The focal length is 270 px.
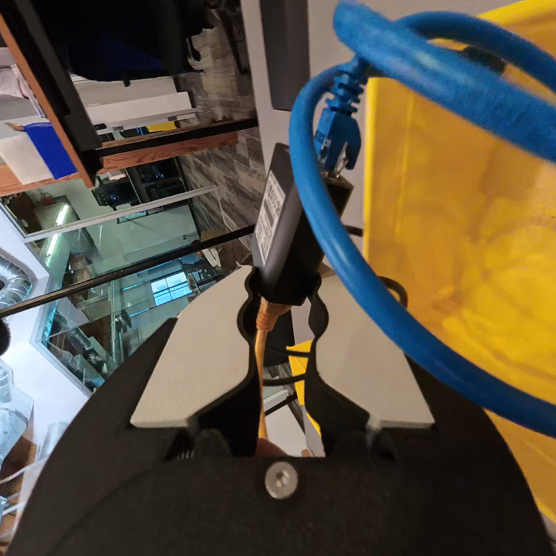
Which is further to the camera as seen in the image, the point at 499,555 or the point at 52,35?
the point at 52,35

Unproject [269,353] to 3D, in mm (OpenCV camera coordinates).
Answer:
(-38, 360, 1269)

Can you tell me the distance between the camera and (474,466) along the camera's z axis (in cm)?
5.2

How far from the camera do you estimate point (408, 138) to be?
164mm

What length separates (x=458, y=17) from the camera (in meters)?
0.07

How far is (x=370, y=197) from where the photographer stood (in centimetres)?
17.4

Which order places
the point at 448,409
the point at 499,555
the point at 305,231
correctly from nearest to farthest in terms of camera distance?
the point at 499,555 < the point at 448,409 < the point at 305,231

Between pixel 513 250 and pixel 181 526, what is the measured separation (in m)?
0.26

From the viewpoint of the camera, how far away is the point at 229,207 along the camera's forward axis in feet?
12.56

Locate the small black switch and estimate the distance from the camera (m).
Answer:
[284, 232], 0.099 m

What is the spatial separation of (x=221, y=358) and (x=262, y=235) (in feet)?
0.20

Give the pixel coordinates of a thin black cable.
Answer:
(395,285)

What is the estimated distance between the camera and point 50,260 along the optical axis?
3873 mm

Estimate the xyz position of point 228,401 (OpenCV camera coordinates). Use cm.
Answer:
(-1.2, 3.0, 6.6)

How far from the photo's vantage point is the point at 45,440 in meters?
3.02

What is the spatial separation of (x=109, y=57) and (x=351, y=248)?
2154 mm

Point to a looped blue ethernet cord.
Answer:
[363, 302]

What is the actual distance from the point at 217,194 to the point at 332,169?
4366 mm

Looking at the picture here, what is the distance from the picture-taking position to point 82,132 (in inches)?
49.73

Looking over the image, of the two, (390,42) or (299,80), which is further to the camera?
(299,80)

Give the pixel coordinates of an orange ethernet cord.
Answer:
(263,338)

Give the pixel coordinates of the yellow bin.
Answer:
(486, 246)
